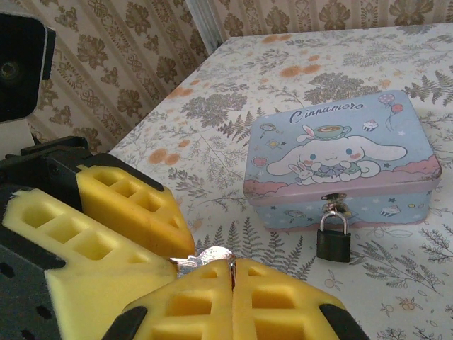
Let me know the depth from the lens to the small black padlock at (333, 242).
0.269 metres

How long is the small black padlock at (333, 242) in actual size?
0.050 metres

